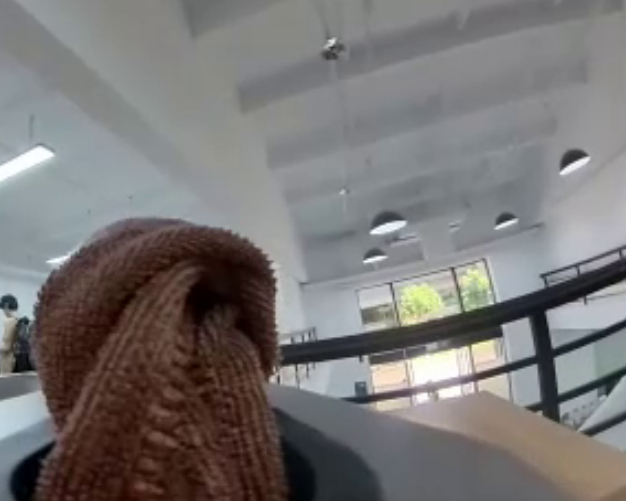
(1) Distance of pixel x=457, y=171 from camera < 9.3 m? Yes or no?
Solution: Yes
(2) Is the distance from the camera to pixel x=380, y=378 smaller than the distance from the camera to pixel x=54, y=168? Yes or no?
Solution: No
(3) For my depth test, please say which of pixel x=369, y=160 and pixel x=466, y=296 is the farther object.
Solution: Pixel x=466, y=296
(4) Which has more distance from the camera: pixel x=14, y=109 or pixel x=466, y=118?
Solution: Pixel x=466, y=118
